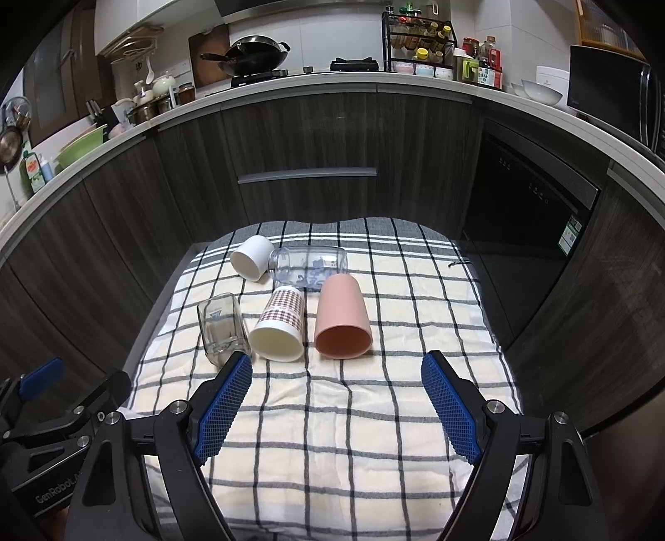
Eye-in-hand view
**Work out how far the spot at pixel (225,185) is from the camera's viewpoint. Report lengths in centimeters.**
~101 centimeters.

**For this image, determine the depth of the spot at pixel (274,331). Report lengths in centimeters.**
~31 centimeters.

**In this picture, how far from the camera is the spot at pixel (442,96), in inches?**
~26 inches.

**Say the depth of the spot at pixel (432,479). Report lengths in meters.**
~0.21 meters.

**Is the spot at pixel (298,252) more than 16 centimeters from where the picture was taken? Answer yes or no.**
Yes.

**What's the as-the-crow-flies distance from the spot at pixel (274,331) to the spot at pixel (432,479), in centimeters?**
~26 centimeters.

